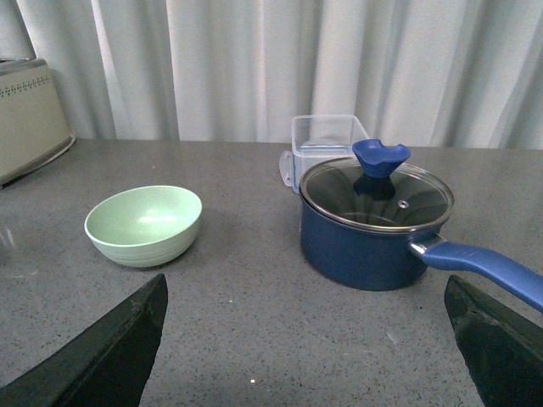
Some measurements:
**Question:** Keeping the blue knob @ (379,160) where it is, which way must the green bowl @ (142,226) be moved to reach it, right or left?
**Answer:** Right.

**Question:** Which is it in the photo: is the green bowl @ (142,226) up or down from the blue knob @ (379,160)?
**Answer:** Down.

